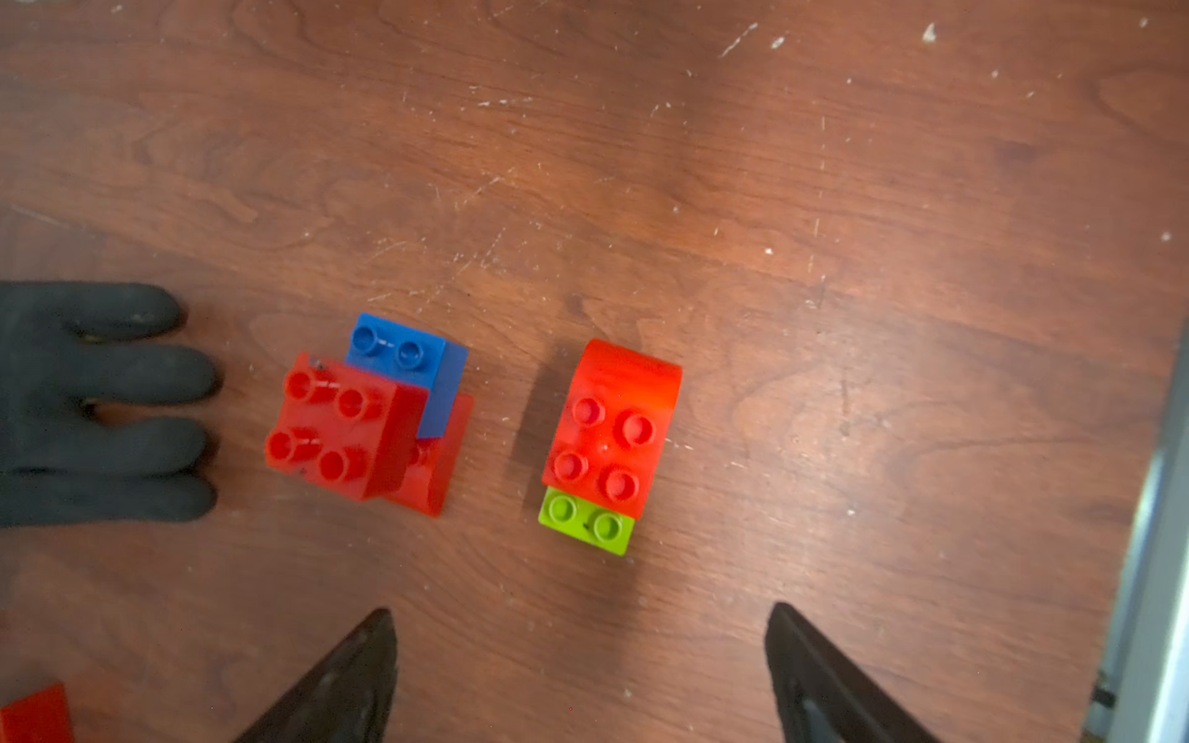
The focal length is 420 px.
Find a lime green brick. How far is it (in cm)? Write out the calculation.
Location: (571, 514)
Edges: (542, 504), (629, 538)
Apparent size = √((629 - 542)² + (538 - 504)²) = 93 px
Real size ≈ 3.2 cm
Depth = focal length · real size / apparent size = 420 · 3.2 / 93 = 14.5 cm
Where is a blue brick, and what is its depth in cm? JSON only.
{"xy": [394, 351], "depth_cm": 13.4}
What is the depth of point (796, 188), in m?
0.16
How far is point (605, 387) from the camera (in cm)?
12.9
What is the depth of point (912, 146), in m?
0.16
